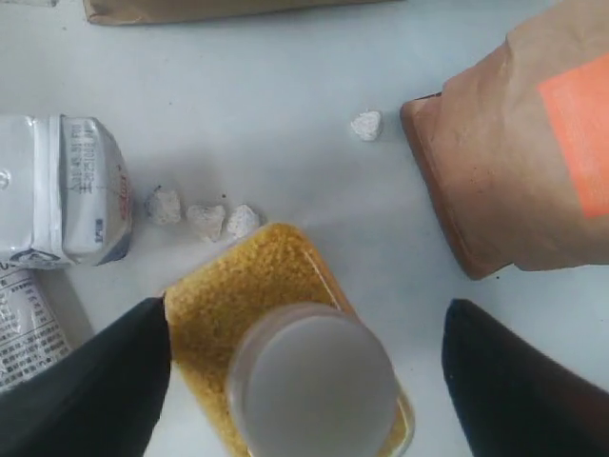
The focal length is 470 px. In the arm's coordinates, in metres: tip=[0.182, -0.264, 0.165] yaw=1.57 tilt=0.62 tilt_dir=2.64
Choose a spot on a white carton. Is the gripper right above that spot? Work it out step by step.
White carton: pixel (62, 189)
Where the gripper would land: (309, 332)
Error right in the image ≈ -0.065 m
Error up in the image ≈ 0.041 m
Image right, in the arm's axes = (cos(yaw), sin(yaw)) = (cos(1.57), sin(1.57)) = (0.001, 1.000)
Image up, in the arm's axes = (-sin(yaw), cos(yaw)) = (-1.000, 0.001)
Move = error right × image right + error up × image up = -0.065 × (0.001, 1.000) + 0.041 × (-1.000, 0.001) = (-0.041, -0.065) m
New position = tip + move = (0.182, -0.264) + (-0.041, -0.065) = (0.141, -0.329) m
Length of the move = √((-0.041)² + (-0.065)²) = 0.077 m
Lined up (within 0.02 m)? 0.077 ≥ 0.02, so no
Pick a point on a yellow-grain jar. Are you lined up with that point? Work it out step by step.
Yellow-grain jar: pixel (285, 286)
Where the gripper would land: (309, 332)
Error right in the image ≈ -0.003 m
Error up in the image ≈ 0.012 m
Image right, in the arm's axes = (cos(yaw), sin(yaw)) = (cos(1.57), sin(1.57)) = (0.001, 1.000)
Image up, in the arm's axes = (-sin(yaw), cos(yaw)) = (-1.000, 0.001)
Move = error right × image right + error up × image up = -0.003 × (0.001, 1.000) + 0.012 × (-1.000, 0.001) = (-0.012, -0.003) m
New position = tip + move = (0.182, -0.264) + (-0.012, -0.003) = (0.170, -0.267) m
Length of the move = √((-0.012)² + (-0.003)²) = 0.012 m
Lined up (within 0.02 m)? 0.012 < 0.02, so yes
